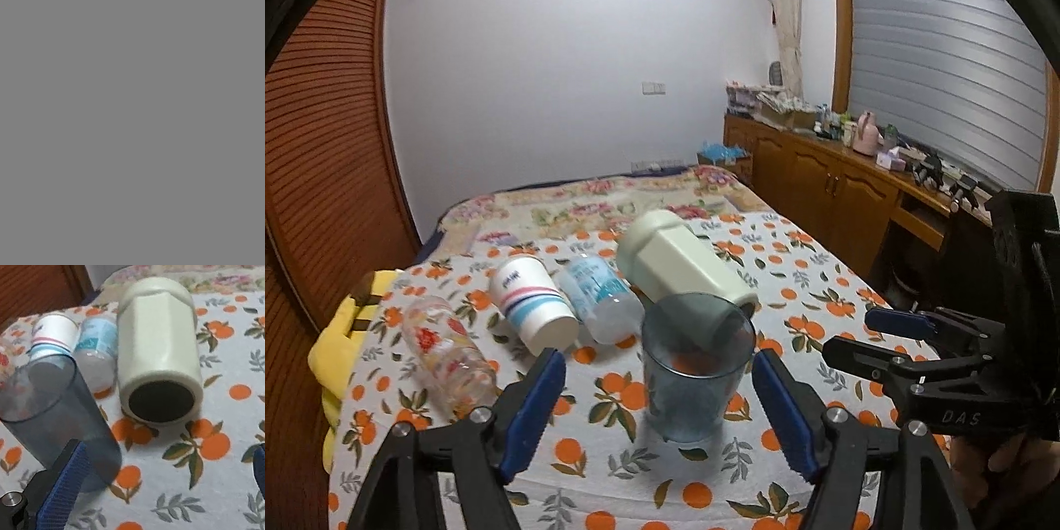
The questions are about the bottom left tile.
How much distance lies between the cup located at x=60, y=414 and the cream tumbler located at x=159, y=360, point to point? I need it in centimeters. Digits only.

8.7

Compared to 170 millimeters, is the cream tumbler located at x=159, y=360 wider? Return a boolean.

false

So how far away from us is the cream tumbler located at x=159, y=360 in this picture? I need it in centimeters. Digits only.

21.3

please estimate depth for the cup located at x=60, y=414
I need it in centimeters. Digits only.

15.9

